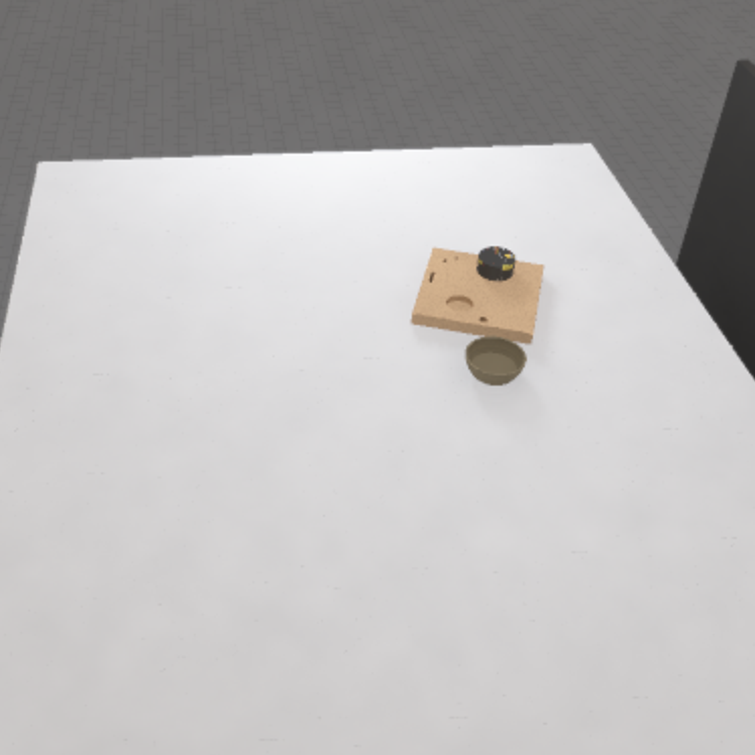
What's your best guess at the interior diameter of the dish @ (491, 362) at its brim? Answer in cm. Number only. 6.6
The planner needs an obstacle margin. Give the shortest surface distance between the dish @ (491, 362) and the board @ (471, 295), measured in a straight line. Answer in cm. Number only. 2.7
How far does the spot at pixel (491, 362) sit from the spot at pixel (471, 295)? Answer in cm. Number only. 11.8
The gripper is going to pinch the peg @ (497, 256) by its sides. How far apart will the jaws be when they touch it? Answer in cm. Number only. 4.8
